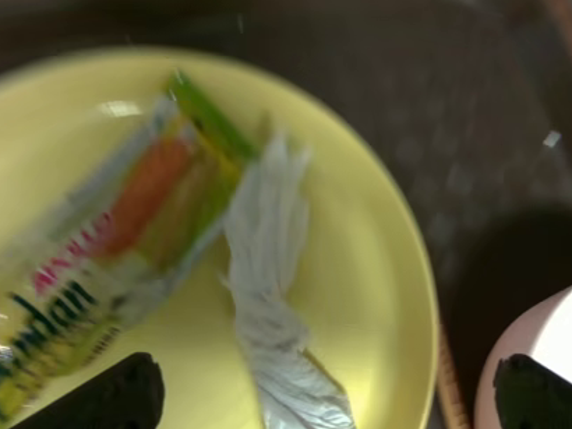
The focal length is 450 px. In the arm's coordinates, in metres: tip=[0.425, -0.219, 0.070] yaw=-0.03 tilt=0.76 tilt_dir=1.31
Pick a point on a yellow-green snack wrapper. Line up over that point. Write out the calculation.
Yellow-green snack wrapper: at (38, 306)
Spot straight below the gripper: (288, 367)
Error right in the picture ~ -0.080 m
Error up in the picture ~ 0.018 m
Picture right, in the arm's axes = (cos(yaw), sin(yaw)) = (cos(-0.03), sin(-0.03)) = (1.000, -0.030)
Picture up, in the arm's axes = (-sin(yaw), cos(yaw)) = (0.030, 1.000)
Move = error right * picture right + error up * picture up = -0.080 * (1.000, -0.030) + 0.018 * (0.030, 1.000) = (-0.079, 0.020) m
Target = tip + move = (0.425, -0.219) + (-0.079, 0.020) = (0.346, -0.199) m
Length of the move = sqrt((-0.079)**2 + 0.020**2) = 0.081 m
Lined up before the move (within 0.02 m)? 0.081 >= 0.02, so no
